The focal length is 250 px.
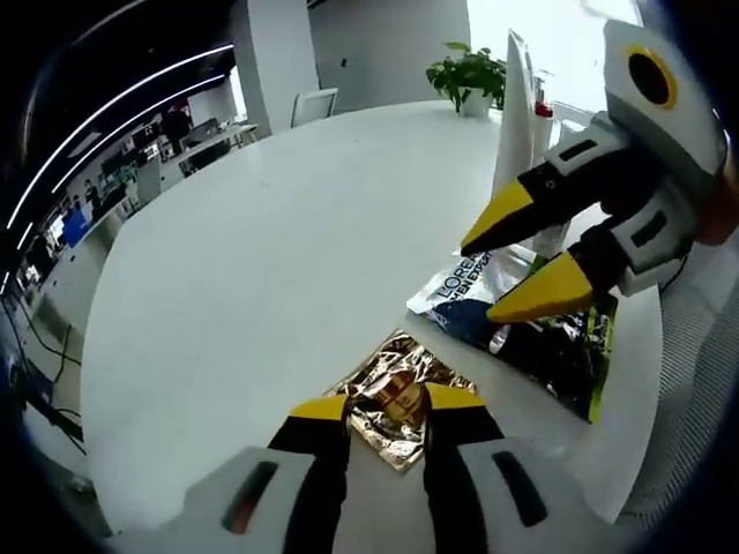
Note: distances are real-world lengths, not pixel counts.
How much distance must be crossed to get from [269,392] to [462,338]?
127 mm

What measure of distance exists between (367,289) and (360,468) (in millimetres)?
126

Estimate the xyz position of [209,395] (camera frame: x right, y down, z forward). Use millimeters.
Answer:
(-118, 85, 129)

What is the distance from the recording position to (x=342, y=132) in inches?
24.40

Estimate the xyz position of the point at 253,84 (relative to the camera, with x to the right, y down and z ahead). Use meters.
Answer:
(-1.334, -2.100, 1.806)

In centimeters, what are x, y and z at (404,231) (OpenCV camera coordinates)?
(2.9, -4.3, 23.3)

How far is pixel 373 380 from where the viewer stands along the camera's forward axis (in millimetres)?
133

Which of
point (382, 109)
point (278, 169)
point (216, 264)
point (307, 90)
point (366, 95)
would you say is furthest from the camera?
point (366, 95)

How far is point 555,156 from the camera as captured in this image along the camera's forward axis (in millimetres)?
94

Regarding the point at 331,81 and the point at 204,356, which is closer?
the point at 204,356

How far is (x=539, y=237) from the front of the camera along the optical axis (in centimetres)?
18.4

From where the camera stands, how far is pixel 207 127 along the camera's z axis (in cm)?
232.0

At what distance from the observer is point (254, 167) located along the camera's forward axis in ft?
1.589

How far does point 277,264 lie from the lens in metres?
0.219

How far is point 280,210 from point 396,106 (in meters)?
1.081

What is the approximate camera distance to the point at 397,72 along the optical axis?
6.771ft

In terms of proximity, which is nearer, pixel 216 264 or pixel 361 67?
pixel 216 264

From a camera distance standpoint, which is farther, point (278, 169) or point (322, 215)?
point (278, 169)

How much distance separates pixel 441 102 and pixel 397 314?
61.40 inches

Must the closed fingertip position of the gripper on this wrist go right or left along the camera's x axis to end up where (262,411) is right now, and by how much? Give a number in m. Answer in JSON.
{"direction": "left", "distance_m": 0.067}

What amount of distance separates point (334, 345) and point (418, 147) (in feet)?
1.403

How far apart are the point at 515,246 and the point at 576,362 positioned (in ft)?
0.388

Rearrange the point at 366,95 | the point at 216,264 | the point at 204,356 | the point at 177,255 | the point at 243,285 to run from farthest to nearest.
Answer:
the point at 366,95
the point at 177,255
the point at 216,264
the point at 243,285
the point at 204,356

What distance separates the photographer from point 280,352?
15.3 cm

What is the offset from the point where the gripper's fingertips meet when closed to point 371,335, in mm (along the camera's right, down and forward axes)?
(0, -12, 33)

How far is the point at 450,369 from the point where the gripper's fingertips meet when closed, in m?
0.048

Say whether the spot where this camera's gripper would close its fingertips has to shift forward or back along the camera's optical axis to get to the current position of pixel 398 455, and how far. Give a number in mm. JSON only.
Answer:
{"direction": "back", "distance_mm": 24}
